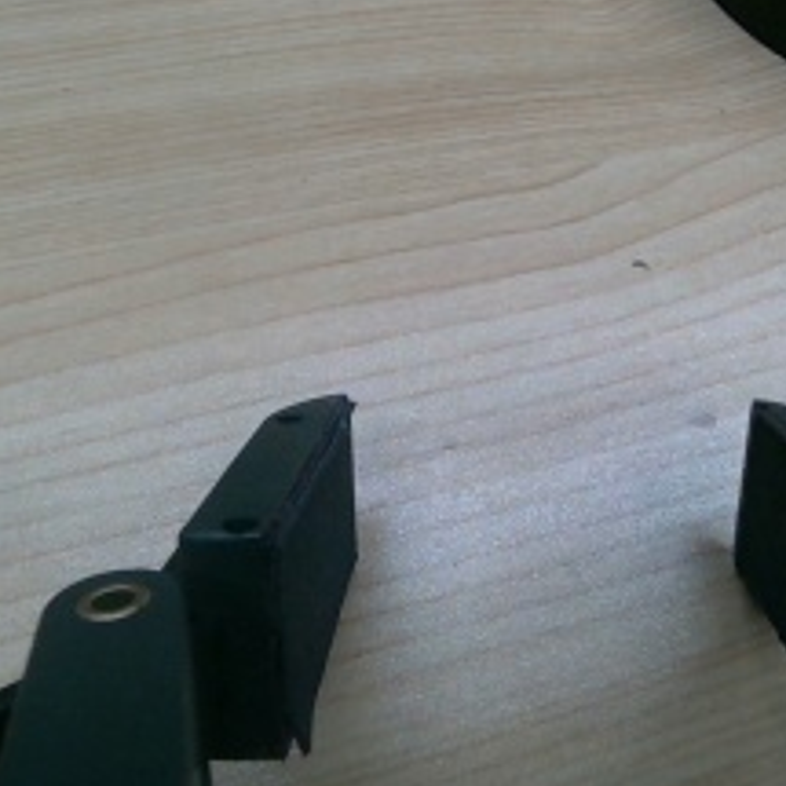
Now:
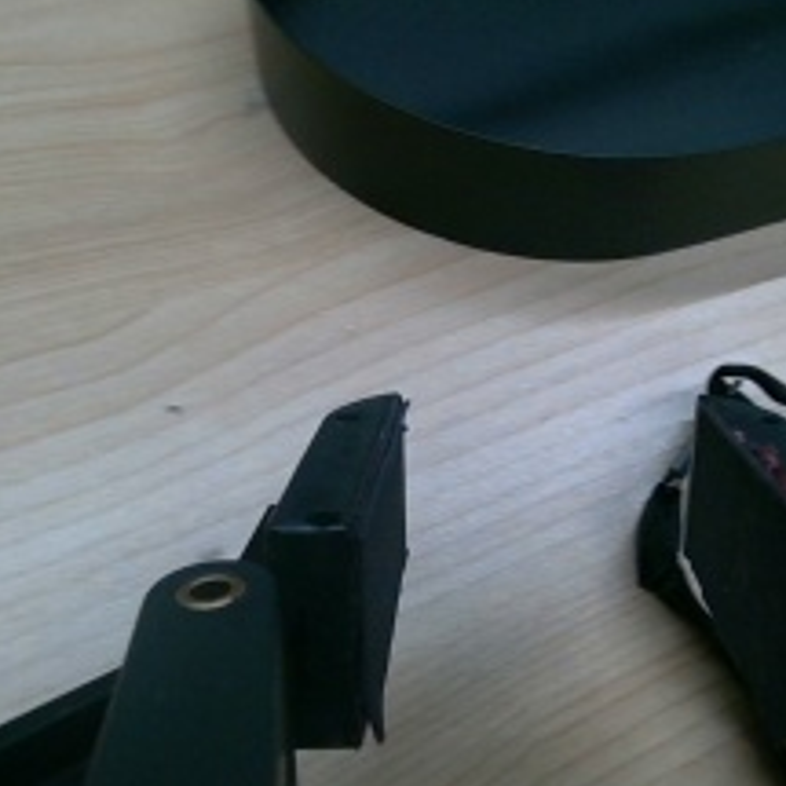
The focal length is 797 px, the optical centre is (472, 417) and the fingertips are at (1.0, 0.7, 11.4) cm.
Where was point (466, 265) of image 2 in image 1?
out of view
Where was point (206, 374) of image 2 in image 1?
[670, 233]
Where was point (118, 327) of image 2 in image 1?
[569, 177]
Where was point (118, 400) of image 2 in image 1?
[580, 249]
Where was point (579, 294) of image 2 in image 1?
out of view
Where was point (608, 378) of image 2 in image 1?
out of view
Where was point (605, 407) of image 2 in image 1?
out of view
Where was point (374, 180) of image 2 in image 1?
out of view
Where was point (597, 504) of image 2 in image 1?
out of view
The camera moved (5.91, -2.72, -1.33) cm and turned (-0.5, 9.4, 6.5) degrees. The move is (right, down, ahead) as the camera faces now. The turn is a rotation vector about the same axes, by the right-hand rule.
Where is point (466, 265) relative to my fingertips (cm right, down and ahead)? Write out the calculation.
Match in image 1: out of view, so can't triangulate
Estimated depth ~ 17.4 cm
Right of the camera = (x - centre x) * depth / focal length = (466 - 472) * 17.4 / 797 = -0.1 cm
Down from the camera = (y - centre y) * depth / focal length = (265 - 417) * 17.4 / 797 = -3.3 cm
Offset = (right, down, depth) - fingertips = (-0.1, -3.3, 17.4) - (1.0, 0.7, 11.4) = (-1.1, -4.0, 6.0) cm
Would the fingertips close on that exact spot? no
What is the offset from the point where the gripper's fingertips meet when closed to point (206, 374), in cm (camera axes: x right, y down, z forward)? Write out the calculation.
Match in image 1: (670, 233)
Lens distortion: small
With the camera's turn undone = (670, 233) rotated by (0.5, -9.4, -6.5) degrees = (514, 217)
Shift in x = 514 - 206 = 308 px
Pixels from centre = 514 - 472 = 42 px
Depth = (focal length * move right - pixels from centre * move ahead) / shift = (797 * 5.91 - 42 * (-1.33)) / 308 = (4710.27 - (-55.86)) / 308 = 4766.13 / 308 = 15.5 cm
Right of the camera = (x - centre x) * depth / focal length = (206 - 472) * 15.5 / 797 = -5.2 cm
Down from the camera = (y - centre y) * depth / focal length = (374 - 417) * 15.5 / 797 = -0.8 cm
Offset = (right, down, depth) - fingertips = (-5.2, -0.8, 15.5) - (1.0, 0.7, 11.4) = (-6.2, -1.5, 4.1) cm
Would the fingertips close on that exact spot? no
